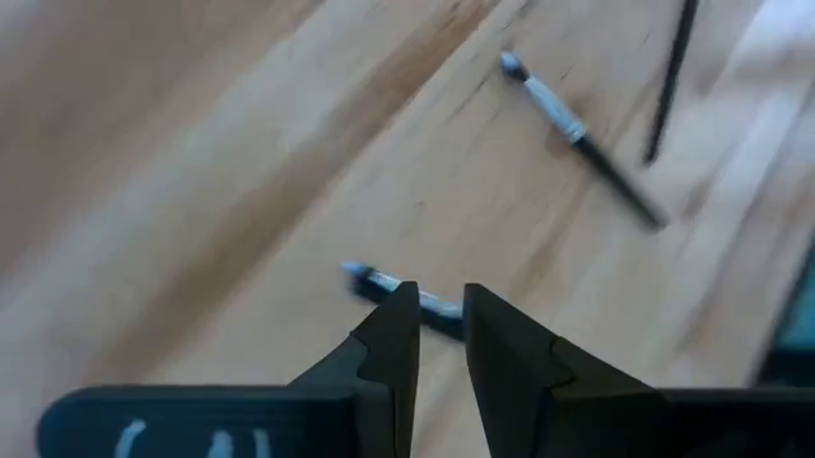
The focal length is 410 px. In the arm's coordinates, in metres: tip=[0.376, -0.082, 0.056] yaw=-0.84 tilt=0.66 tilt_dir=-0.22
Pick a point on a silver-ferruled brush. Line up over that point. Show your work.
Silver-ferruled brush: pixel (376, 283)
Going straight down, the gripper lands at: (369, 287)
Error right in the picture ≈ 0.003 m
Error up in the picture ≈ 0.002 m
Picture right, in the arm's axes = (cos(yaw), sin(yaw)) = (cos(-0.84), sin(-0.84)) = (0.667, -0.745)
Picture up, in the arm's axes = (-sin(yaw), cos(yaw)) = (0.745, 0.667)
Move = error right * picture right + error up * picture up = 0.003 * (0.667, -0.745) + 0.002 * (0.745, 0.667) = (0.003, -0.001) m
New position = tip + move = (0.376, -0.082) + (0.003, -0.001) = (0.379, -0.083) m
Distance to move = sqrt(0.003^2 + (-0.001)^2) = 0.003 m
Lined up to begin with (within 0.02 m)? 0.003 < 0.02, so yes
